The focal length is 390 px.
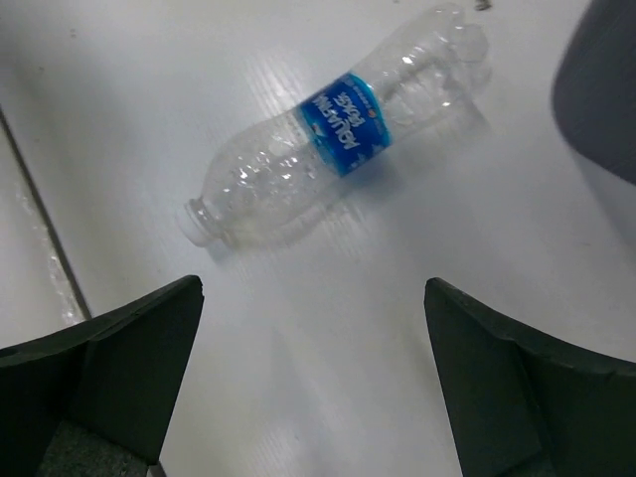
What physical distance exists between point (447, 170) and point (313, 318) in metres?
0.146

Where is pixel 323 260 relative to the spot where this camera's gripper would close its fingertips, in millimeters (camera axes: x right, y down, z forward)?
(3, -1, 137)

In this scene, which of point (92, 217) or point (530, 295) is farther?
point (92, 217)

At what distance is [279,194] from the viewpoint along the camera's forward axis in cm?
28.2

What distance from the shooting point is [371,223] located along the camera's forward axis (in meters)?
0.286

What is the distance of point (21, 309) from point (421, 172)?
12.75 inches

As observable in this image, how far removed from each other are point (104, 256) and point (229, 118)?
0.473 ft

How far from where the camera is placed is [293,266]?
287 mm

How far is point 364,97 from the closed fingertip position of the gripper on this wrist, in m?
0.137

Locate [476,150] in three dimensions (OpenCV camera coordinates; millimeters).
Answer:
(110, -63, 286)

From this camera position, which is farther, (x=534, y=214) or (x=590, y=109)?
(x=534, y=214)

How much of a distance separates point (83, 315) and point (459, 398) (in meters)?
0.290

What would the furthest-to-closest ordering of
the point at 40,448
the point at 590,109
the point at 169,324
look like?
the point at 590,109
the point at 169,324
the point at 40,448

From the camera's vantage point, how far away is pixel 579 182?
277 mm

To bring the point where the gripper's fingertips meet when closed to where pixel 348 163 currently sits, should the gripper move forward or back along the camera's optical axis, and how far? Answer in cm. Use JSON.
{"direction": "forward", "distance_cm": 9.9}

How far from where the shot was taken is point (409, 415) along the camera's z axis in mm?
268

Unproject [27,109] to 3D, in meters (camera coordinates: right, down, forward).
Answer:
(-0.250, -0.105, 0.322)

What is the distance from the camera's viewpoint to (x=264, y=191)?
0.861 ft

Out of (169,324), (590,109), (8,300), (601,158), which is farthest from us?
(8,300)

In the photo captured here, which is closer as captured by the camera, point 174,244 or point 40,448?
point 40,448

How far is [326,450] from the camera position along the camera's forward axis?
10.61 inches

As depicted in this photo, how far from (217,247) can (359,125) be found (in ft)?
0.458

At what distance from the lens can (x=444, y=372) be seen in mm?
124

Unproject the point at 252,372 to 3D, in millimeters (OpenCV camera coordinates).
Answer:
(-53, 98, 280)

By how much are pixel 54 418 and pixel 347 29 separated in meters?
0.313

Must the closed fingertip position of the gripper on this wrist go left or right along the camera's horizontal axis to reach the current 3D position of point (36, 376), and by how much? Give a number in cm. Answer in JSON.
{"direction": "left", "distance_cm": 4.4}

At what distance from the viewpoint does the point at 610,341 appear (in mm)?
262
